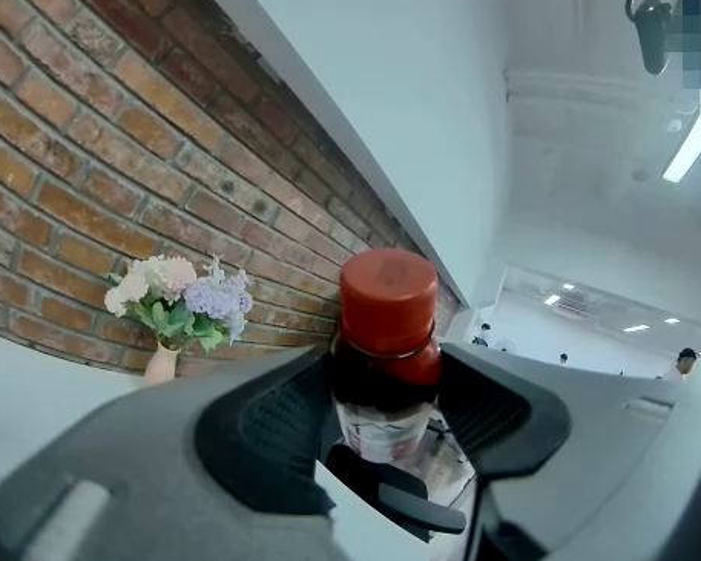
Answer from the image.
Operator: Could you estimate how much farther point (503, 215) is from the camera than point (327, 236) in meters? Just the number.
Robot: 1.576
Operator: Given point (585, 227) and the small bottle @ (388, 304), return the one closer to the camera.
Robot: small bottle @ (388, 304)
Operator: How far does the camera sit from point (338, 201) in meters? Just the number.
Robot: 0.635
Operator: So how much further back is point (560, 85) than point (243, 192), then in meters? Just the number.
Robot: 0.302
Operator: How far away from the viewer does point (436, 223) sit in meters? Just the number.
Robot: 0.860
Operator: How far does the small bottle @ (388, 304) sit from point (503, 215) in meters? Just the number.
Robot: 2.892
